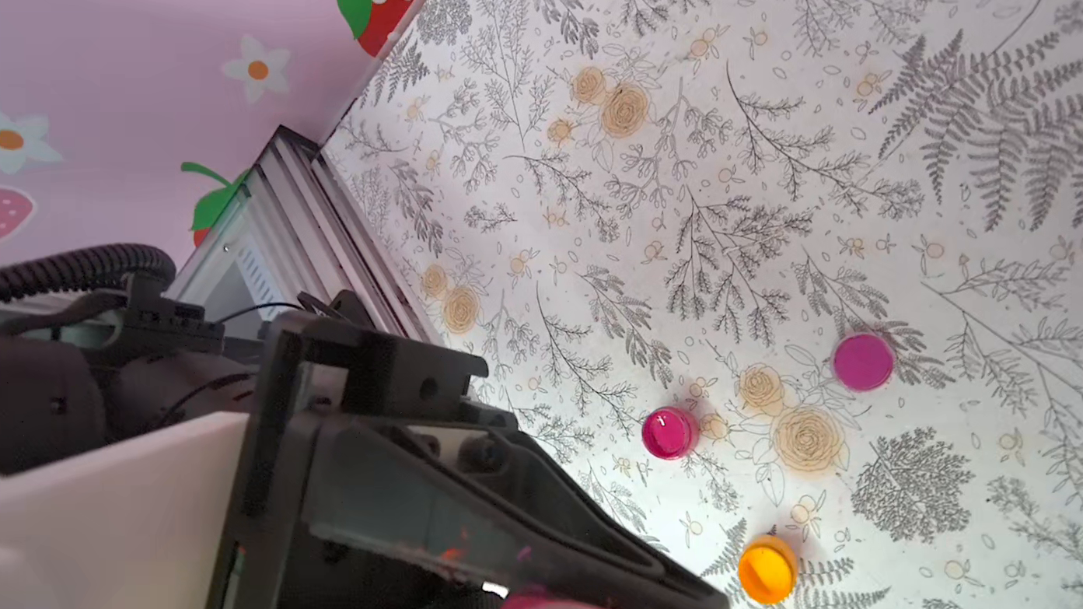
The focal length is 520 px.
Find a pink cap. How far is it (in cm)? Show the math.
Location: (861, 358)
Edge pixels: (863, 334), (863, 390)
Span in the image = 390 - 334 = 56 px
Physical span ≈ 3.1 cm
Distance = focal length × physical span / span in the image = 520 × 3.1 / 56 = 28.8 cm
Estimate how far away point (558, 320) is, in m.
0.41
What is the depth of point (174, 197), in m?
0.57
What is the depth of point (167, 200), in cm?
57.0
